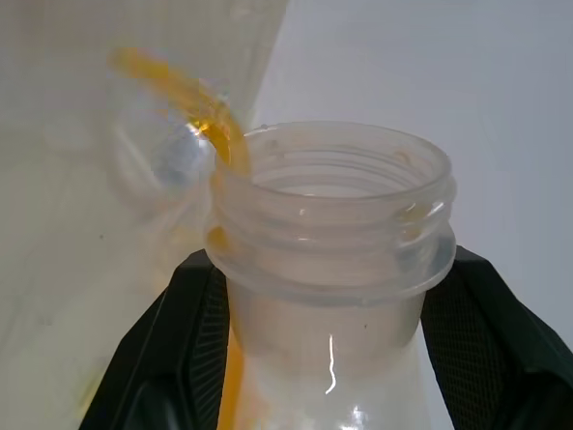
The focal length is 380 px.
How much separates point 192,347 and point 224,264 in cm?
1.9

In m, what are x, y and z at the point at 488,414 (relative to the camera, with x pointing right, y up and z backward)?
(0.035, -0.034, -0.064)

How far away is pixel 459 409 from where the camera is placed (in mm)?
73

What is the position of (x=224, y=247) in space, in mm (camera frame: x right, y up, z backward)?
(-13, -7, -79)

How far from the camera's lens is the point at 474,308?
68mm

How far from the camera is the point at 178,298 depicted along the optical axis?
0.069m

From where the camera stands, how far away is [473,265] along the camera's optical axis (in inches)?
2.96

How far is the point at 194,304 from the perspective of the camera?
6.7 cm

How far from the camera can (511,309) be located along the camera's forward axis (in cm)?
6.6

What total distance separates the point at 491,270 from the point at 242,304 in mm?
51

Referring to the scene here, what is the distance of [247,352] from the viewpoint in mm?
94

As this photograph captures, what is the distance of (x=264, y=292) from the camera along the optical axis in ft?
0.242
